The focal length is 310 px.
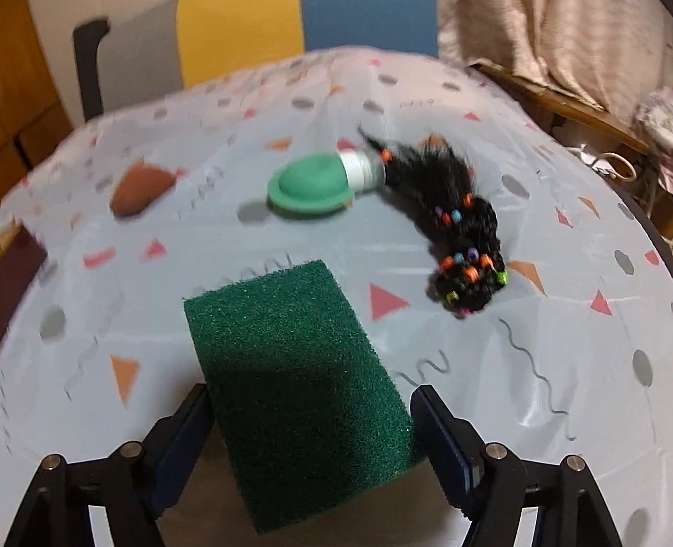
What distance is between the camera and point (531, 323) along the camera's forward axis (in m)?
0.159

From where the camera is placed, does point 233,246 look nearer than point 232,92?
Yes

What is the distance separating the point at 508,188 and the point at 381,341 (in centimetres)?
18.1

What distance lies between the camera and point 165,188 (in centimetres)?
25.3

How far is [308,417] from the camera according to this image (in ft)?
0.303

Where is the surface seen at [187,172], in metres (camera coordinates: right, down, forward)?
(-0.162, -0.116, 0.295)

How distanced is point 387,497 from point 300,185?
0.206 m

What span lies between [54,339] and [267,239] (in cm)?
19.0

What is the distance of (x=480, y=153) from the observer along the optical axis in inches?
10.59

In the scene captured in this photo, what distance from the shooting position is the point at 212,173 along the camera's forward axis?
279mm

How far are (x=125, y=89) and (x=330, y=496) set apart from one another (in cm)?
117.9

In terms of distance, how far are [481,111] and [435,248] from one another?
289mm

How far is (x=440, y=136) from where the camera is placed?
29.7cm

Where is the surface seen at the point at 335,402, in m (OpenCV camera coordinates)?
(0.000, 0.044, 0.097)

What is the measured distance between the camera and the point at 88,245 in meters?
0.221

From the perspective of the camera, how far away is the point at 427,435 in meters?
0.088

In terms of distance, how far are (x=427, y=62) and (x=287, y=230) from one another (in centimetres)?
50.9

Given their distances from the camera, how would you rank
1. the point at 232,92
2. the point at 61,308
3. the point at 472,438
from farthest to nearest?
the point at 232,92
the point at 61,308
the point at 472,438

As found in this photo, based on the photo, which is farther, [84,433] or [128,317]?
[128,317]

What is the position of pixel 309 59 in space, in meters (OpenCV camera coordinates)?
(-0.049, -0.488, 0.563)

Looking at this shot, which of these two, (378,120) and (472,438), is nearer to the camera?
(472,438)

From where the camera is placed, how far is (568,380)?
134 mm

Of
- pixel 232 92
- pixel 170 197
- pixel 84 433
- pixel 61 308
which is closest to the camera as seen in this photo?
pixel 84 433
